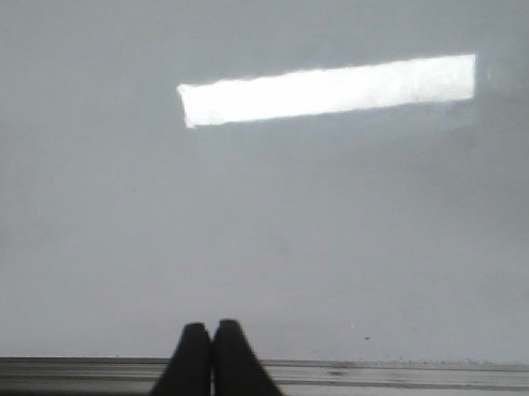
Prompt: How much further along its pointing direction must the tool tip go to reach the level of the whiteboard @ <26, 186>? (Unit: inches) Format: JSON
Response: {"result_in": 7.8}

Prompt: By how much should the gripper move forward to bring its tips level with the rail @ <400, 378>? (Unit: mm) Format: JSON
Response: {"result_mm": 107}

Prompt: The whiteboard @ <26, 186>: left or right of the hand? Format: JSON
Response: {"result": "left"}

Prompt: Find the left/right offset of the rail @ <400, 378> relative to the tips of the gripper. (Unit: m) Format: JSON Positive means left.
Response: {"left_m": -0.090}

